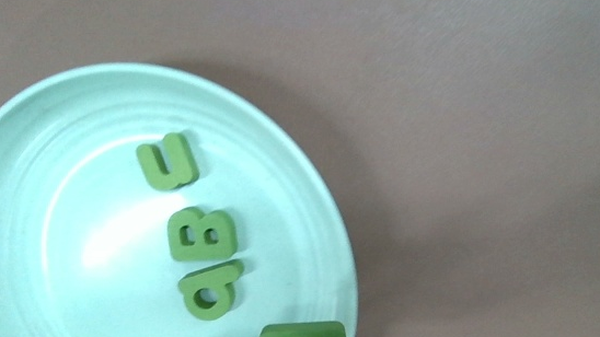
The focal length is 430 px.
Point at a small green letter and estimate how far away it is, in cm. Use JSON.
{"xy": [183, 172], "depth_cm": 19.3}
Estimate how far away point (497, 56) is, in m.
0.18
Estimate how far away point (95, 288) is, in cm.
22.0
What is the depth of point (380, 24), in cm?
18.3
